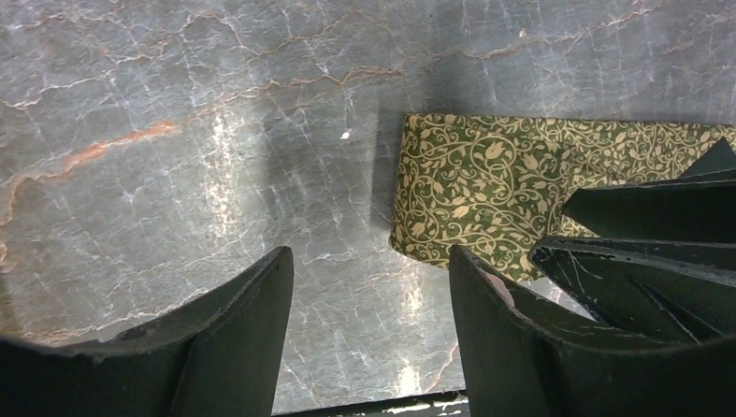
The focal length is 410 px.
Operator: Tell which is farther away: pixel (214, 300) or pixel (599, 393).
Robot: Pixel (214, 300)
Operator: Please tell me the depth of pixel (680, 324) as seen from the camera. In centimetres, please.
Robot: Roughly 12 cm
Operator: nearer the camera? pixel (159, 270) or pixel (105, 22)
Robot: Pixel (105, 22)
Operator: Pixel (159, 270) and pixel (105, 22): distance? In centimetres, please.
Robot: Roughly 12 cm
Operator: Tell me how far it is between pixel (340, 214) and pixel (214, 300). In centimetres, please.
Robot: Roughly 12 cm
